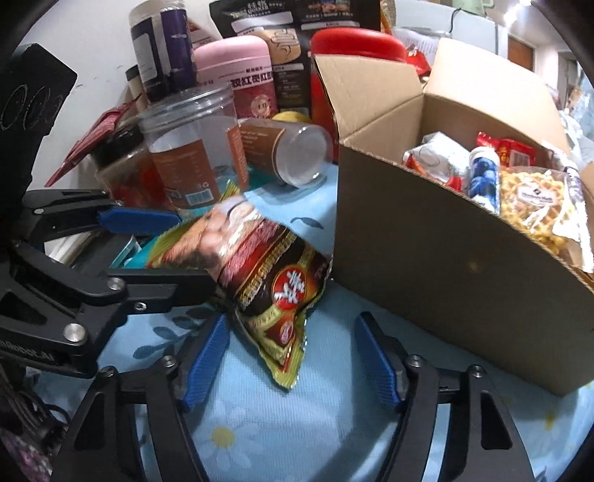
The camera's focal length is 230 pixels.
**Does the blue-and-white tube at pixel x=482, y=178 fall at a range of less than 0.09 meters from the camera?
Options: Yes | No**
No

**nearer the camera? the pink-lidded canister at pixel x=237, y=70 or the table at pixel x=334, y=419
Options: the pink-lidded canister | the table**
the table

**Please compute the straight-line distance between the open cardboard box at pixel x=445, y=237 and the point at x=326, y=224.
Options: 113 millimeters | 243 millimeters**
113 millimeters

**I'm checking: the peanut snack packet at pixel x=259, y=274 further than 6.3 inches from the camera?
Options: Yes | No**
No

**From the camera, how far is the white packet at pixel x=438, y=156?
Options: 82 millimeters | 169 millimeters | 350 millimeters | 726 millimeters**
169 millimeters

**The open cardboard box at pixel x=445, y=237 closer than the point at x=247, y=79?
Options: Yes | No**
Yes

